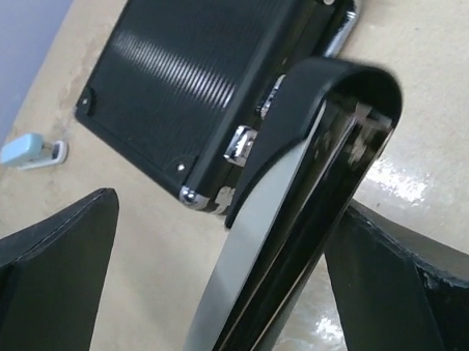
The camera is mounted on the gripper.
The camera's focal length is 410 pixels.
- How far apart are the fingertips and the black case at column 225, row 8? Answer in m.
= 0.214
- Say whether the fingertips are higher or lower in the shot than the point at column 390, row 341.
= higher
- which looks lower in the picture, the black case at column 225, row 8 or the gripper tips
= the gripper tips
